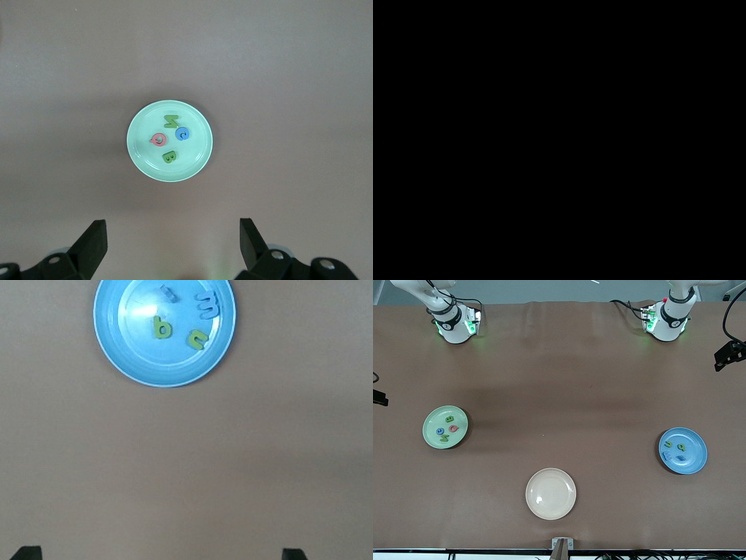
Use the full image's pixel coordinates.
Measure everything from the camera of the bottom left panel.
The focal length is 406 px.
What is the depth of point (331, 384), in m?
0.599
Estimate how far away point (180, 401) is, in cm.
61.1
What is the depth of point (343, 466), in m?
0.622
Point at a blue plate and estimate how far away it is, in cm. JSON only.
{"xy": [123, 346], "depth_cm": 58.8}
